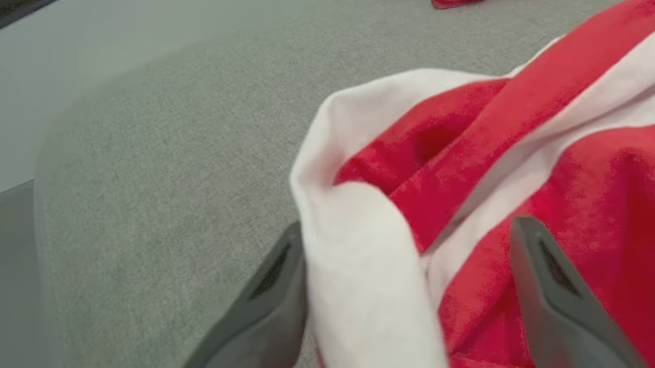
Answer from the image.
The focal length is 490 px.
Query: Compute the depth of the point at (562, 349) in camera coordinates. (Unit: millimetres) Answer in JSON.
Result: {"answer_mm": 73}
Query: what's the real distance the point at (616, 213) to the point at (518, 219)
(Unit: millimetres) Answer in JSON.
Result: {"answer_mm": 23}
Query: how far apart the point at (215, 76) and the point at (507, 127)
(Unit: millimetres) Answer in JSON.
Result: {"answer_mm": 293}
Query: depth from camera for the point at (429, 91)
(Unit: millimetres) Answer in JSON.
Result: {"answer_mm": 134}
Query: If I'm looking through this camera, how far away is the point at (215, 76) (millimetres)? Answer in JSON.
Result: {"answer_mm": 372}
Query: What's the depth of the point at (507, 127) in this frame (millimetres)? Answer in JSON.
Result: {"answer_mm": 113}
Query: What is the depth value of the point at (432, 37) (millimetres)? Answer in JSON.
Result: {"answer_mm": 337}
